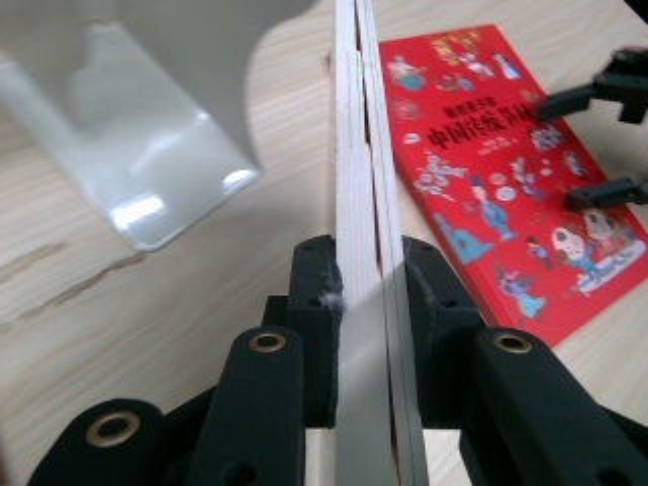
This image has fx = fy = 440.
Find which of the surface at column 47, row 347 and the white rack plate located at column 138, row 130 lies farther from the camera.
white rack plate located at column 138, row 130

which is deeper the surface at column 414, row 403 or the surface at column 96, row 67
surface at column 96, row 67

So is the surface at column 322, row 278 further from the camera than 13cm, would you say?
no

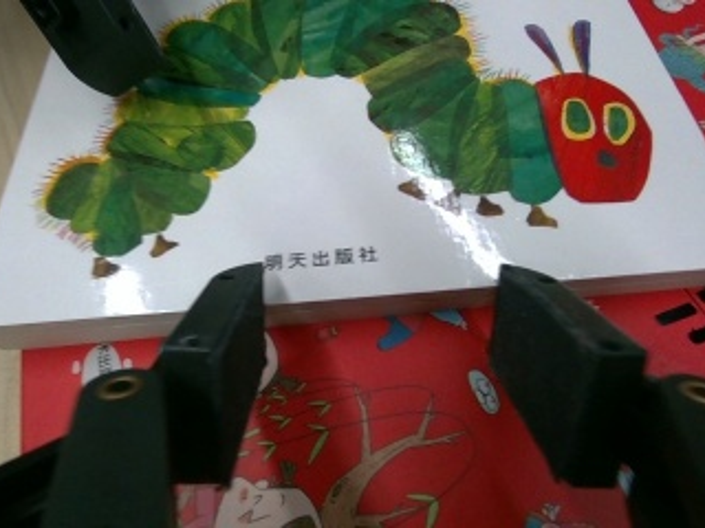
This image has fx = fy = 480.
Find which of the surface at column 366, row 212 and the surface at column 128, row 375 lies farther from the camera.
surface at column 366, row 212

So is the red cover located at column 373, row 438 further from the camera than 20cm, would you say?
no

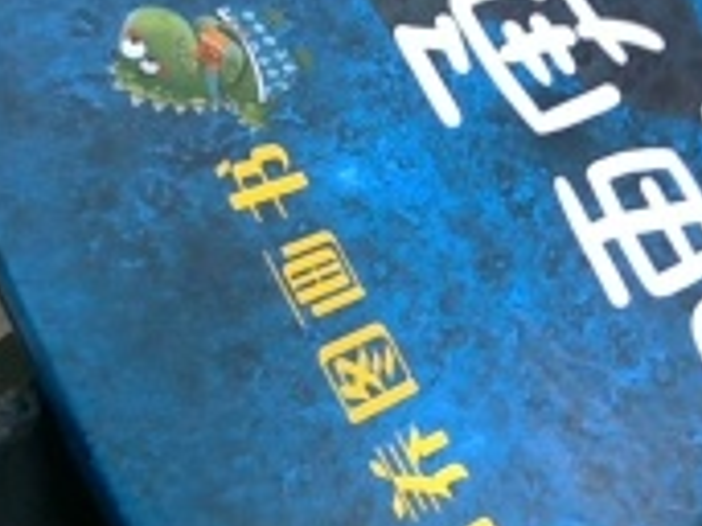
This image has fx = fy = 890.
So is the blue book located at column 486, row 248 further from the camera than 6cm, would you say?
yes

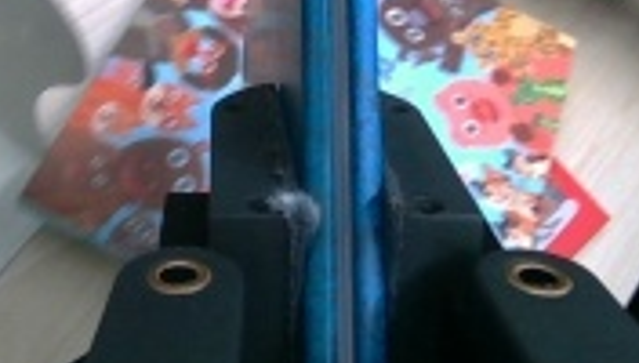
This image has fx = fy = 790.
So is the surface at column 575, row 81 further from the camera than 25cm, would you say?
yes

